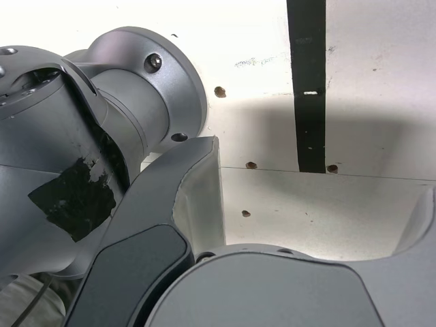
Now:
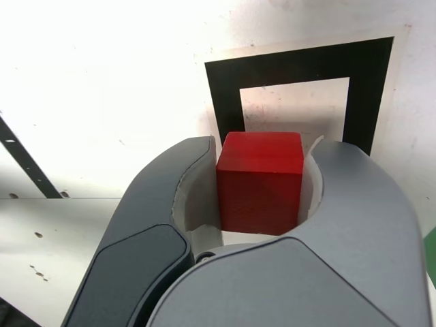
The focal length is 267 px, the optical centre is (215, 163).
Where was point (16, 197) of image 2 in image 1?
[255, 167]
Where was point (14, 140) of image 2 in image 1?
[317, 92]
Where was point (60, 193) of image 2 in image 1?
[327, 166]
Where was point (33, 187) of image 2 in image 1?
[291, 156]
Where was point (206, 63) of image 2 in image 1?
out of view
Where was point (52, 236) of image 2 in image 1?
[264, 217]
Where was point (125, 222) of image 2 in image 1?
on the gripper
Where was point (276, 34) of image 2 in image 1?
out of view
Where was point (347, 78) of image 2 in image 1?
out of view
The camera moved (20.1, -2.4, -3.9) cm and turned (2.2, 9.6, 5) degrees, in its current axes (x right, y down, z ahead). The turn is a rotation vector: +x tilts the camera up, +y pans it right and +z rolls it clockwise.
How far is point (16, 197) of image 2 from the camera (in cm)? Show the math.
Match in image 1: (255, 167)
Lens distortion: small
Corrected for the turn = (255, 167) rotated by (-2.2, -9.6, -5) degrees = (211, 176)
Shift in x = 211 - 16 = 195 px
Pixels from centre = 211 - 215 = -4 px
Depth = (focal length · move right - pixels from centre · move ahead) / shift = (267 · 20.1 - (-4) · (-3.9)) / 195 = (5366.7 - 15.6) / 195 = 5351.1 / 195 = 27.4 cm
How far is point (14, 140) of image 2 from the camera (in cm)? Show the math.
Match in image 1: (317, 92)
Lens distortion: small
Corrected for the turn = (317, 92) rotated by (-2.2, -9.6, -5) degrees = (262, 100)
Shift in x = 262 - 14 = 248 px
Pixels from centre = 262 - 215 = 47 px
Depth = (focal length · move right - pixels from centre · move ahead) / shift = (267 · 20.1 - 47 · (-3.9)) / 248 = (5366.7 - (-183.3)) / 248 = 5550 / 248 = 22.4 cm
